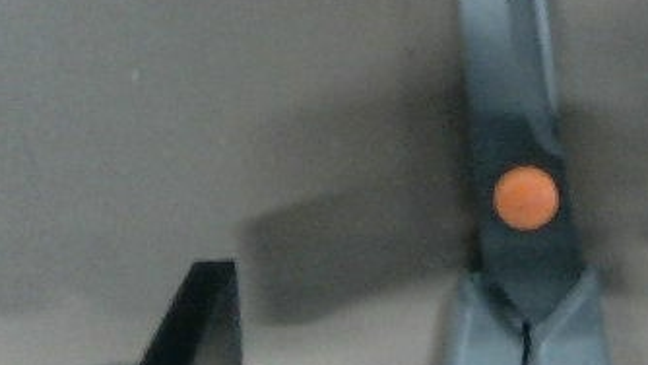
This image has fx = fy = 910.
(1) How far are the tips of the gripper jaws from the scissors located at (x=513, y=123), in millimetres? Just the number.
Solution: 33
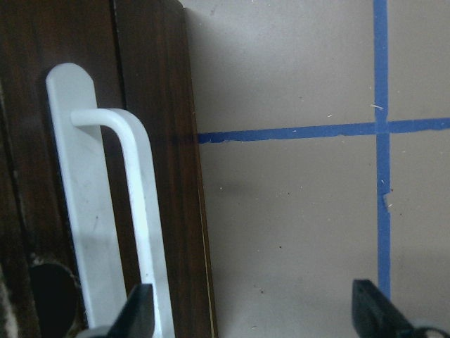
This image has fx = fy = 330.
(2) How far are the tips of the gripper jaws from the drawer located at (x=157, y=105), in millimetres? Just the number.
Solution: 139
